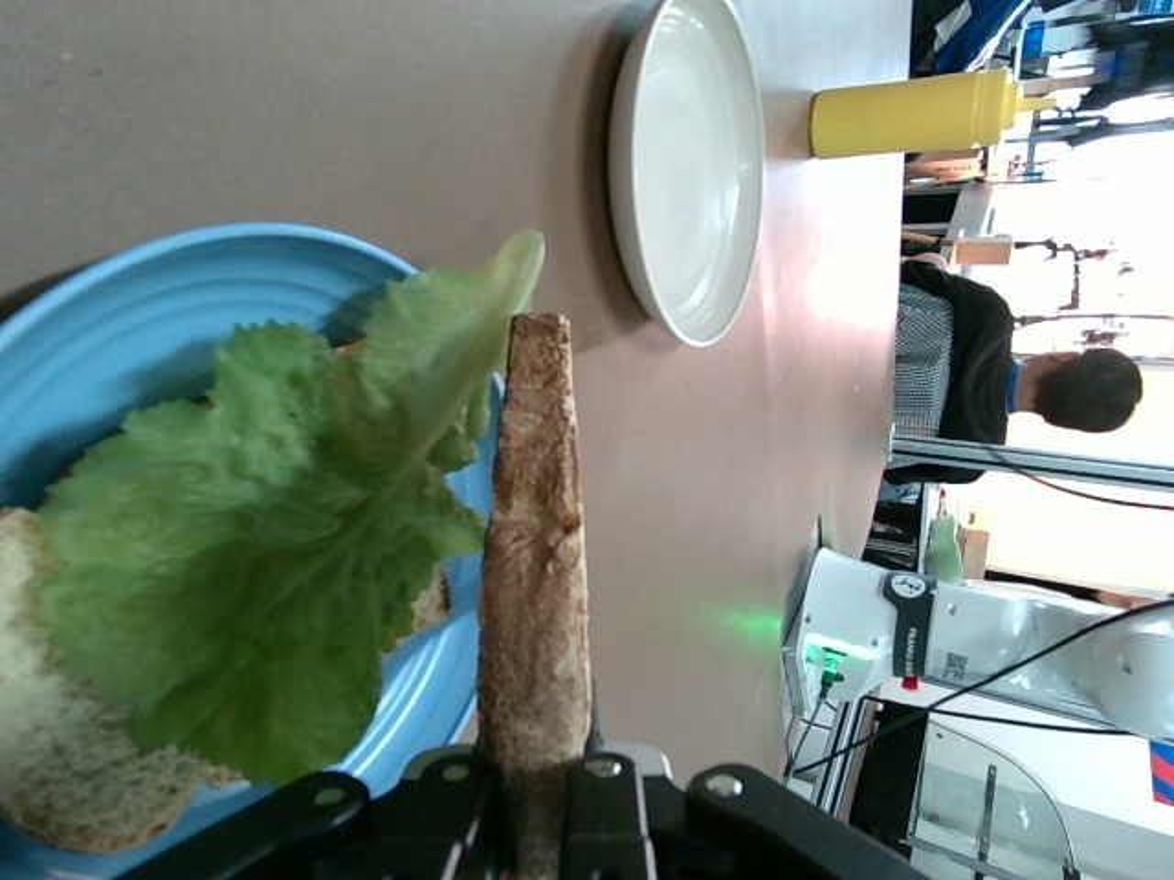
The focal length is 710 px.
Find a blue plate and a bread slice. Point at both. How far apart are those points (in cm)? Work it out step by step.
Blue plate: at (123, 338), depth ≈ 17.1 cm
Bread slice: at (536, 660), depth ≈ 12.4 cm
Gap across the image ≈ 12.2 cm
Depth gap = 17.1 - 12.4 = 4.7 cm
Distance = √(gap across the image² + depth gap²) = √(12.2² + 4.7²) = 13.1 cm
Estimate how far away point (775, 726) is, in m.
0.871
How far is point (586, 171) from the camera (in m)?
0.349
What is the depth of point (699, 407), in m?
0.524
